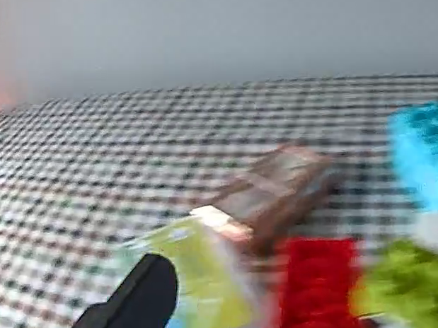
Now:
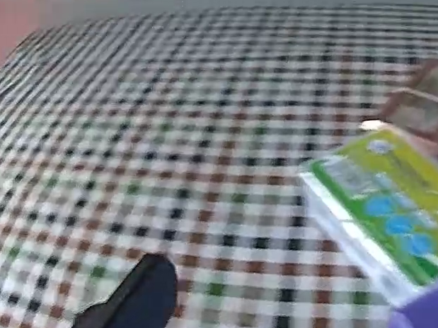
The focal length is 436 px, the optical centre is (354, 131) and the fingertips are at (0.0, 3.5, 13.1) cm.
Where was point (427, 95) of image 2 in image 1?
[260, 182]
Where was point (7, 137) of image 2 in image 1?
out of view
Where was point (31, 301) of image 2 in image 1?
out of view
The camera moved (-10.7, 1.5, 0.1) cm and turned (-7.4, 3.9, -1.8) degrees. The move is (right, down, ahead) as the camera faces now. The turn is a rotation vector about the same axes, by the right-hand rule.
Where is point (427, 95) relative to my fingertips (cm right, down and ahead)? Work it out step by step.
Match in image 1: (260, 182)
Lens distortion: small
Corrected for the turn = (260, 182) rotated by (7.4, -3.9, 1.8) degrees = (228, 122)
Shift in x = 228 - 427 = -199 px
Pixels from centre = 228 - 354 = -126 px
Depth = (focal length * move right - pixels from centre * move ahead) / shift = (436 * (-10.7) - (-126) * 0.1) / (-199) = (-4665.2 - (-12.6)) / (-199) = -4652.6 / (-199) = 23.4 cm
Right of the camera = (x - centre x) * depth / focal length = (427 - 354) * 23.4 / 436 = 3.9 cm
Down from the camera = (y - centre y) * depth / focal length = (95 - 131) * 23.4 / 436 = -1.9 cm
Offset = (right, down, depth) - fingertips = (3.9, -1.9, 23.4) - (0.0, 3.5, 13.1) = (3.9, -5.4, 10.3) cm
Between the fingers? no
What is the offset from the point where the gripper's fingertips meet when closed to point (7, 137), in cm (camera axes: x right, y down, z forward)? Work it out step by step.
Match in image 1: out of view, so can't triangulate
Estimated depth ~ 22.6 cm
Right of the camera ~ -23.5 cm
Down from the camera ~ 0.4 cm
Offset = (right, down, depth) - fingertips = (-23.5, 0.4, 22.6) - (0.0, 3.5, 13.1) = (-23.5, -3.1, 9.5) cm
Between the fingers? no
